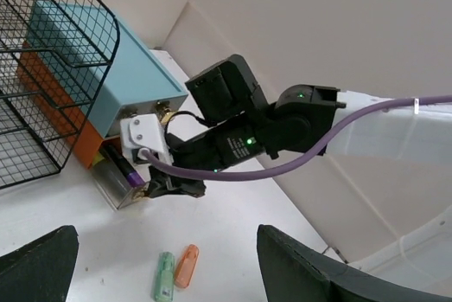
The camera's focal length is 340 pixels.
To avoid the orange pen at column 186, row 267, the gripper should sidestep left.
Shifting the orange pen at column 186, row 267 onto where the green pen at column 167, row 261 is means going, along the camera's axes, 1.2 inches to the left, 0.4 inches up and 0.4 inches back.
